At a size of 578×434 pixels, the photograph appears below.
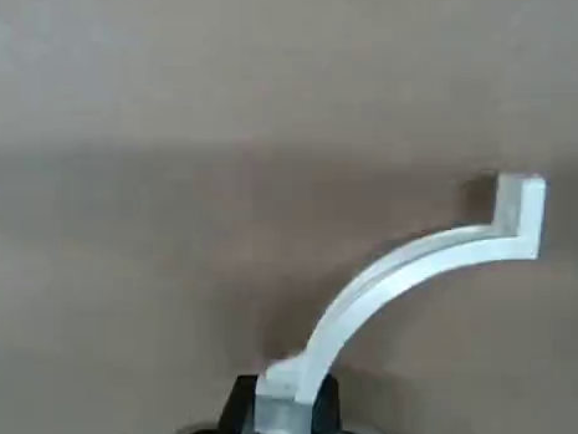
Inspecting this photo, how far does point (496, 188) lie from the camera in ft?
0.46

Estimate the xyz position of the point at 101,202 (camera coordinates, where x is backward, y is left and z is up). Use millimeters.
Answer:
(-150, 57, 4)

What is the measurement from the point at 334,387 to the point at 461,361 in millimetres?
45

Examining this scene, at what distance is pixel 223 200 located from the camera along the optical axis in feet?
0.48

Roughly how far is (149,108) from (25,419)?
0.379 ft

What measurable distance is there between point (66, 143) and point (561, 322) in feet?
0.53

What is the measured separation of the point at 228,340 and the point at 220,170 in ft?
0.18

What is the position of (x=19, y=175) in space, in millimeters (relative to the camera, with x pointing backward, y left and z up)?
(-152, 82, 12)

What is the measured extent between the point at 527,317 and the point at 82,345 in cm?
14.4

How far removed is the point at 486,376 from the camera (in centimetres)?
15.2

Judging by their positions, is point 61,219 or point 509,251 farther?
point 61,219

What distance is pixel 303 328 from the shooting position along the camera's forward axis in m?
0.15

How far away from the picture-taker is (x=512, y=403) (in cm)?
15.2

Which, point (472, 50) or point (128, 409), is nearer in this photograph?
point (472, 50)

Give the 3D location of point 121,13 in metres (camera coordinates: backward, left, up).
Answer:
(-0.141, 0.047, 0.057)

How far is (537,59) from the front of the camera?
135mm

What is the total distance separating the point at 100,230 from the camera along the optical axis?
151mm

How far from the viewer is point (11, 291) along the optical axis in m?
0.16

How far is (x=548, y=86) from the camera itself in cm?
13.6
